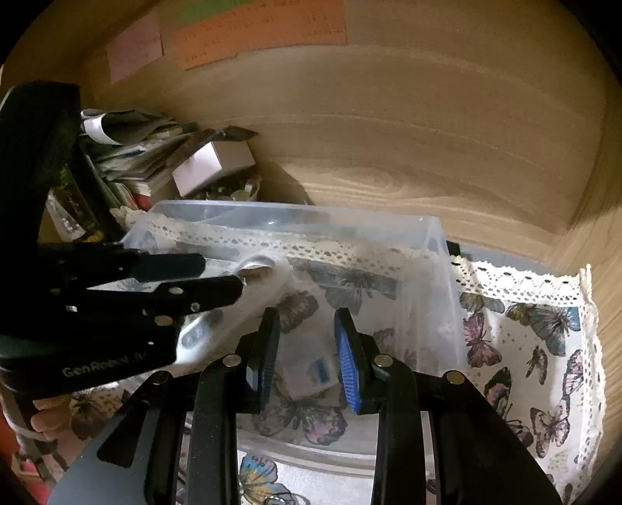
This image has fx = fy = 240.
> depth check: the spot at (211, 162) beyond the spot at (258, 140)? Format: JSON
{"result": false}
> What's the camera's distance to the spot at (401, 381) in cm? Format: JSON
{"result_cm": 6.6}
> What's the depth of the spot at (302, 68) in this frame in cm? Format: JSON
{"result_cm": 18.6}
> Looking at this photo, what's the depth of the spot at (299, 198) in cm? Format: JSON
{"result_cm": 30.4}
